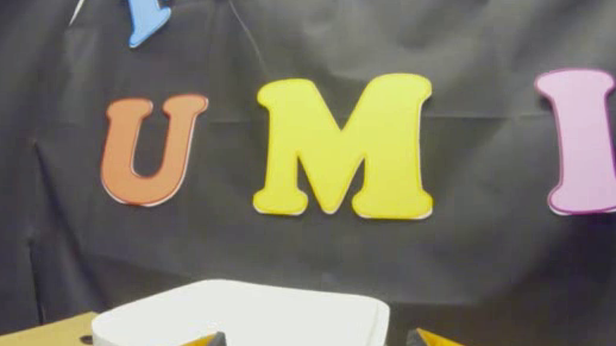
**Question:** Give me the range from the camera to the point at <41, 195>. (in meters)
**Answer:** 0.928 meters

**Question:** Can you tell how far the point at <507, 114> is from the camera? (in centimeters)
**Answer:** 60.0 centimeters

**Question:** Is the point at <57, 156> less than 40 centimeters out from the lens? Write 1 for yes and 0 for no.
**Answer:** 0

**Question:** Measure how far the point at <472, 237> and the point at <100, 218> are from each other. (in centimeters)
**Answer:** 85.6 centimeters

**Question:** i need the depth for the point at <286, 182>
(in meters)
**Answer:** 0.734 meters

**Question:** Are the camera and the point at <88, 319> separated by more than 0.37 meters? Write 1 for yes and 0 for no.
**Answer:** 1

